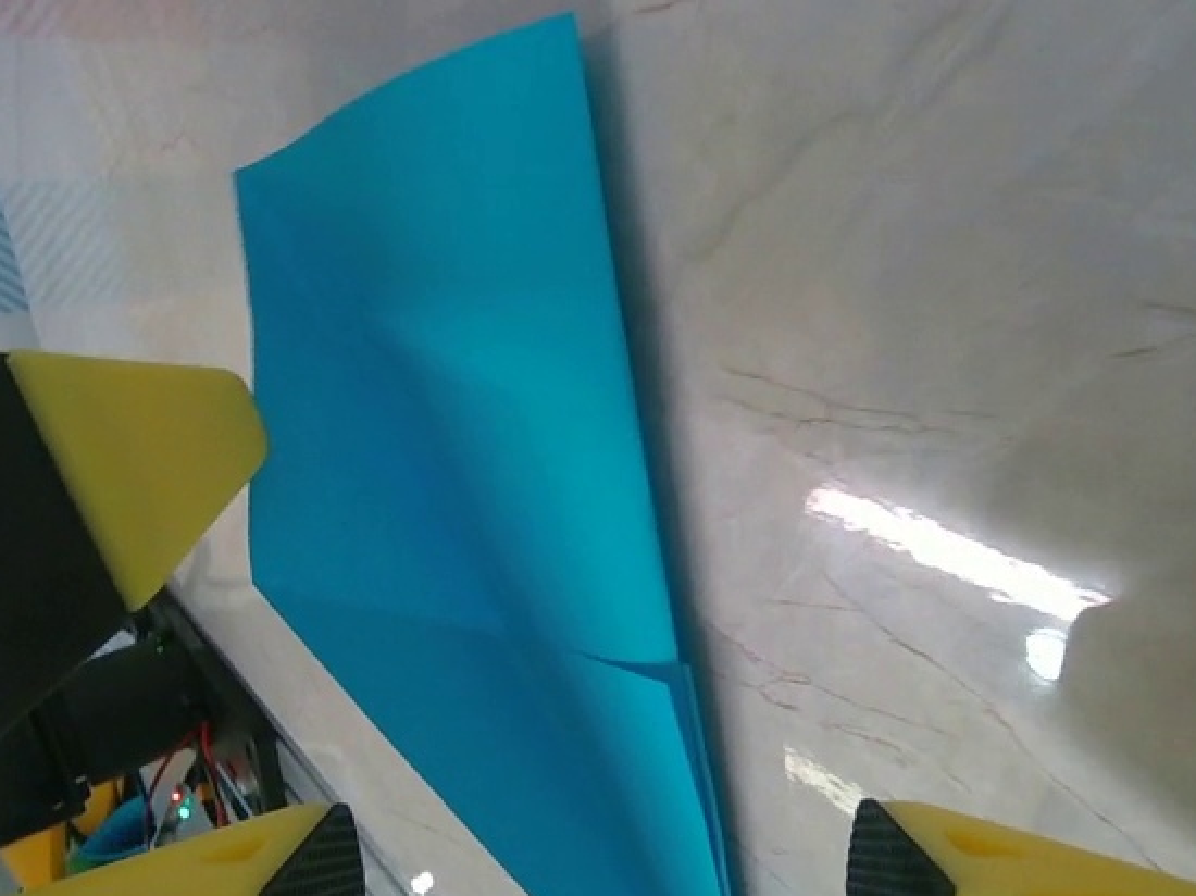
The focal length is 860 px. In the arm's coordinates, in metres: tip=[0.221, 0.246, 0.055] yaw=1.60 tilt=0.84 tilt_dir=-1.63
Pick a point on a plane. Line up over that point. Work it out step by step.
Plane: at (470, 544)
Going straight down, the gripper lands at: (849, 682)
Offset right in the image ≈ -0.080 m
Offset up in the image ≈ -0.002 m
Image right, in the arm's axes = (cos(yaw), sin(yaw)) = (cos(1.60), sin(1.60)) = (-0.029, 1.000)
Image up, in the arm's axes = (-sin(yaw), cos(yaw)) = (-1.000, -0.029)
Move = offset right × image right + offset up × image up = -0.080 × (-0.029, 1.000) + (-0.002) × (-1.000, -0.029) = (0.004, -0.080) m
New position = tip + move = (0.221, 0.246) + (0.004, -0.080) = (0.225, 0.166) m
Length of the move = √(0.004² + (-0.080)²) = 0.080 m
Already lined up (within 0.02 m)? 0.080 ≥ 0.02, so no
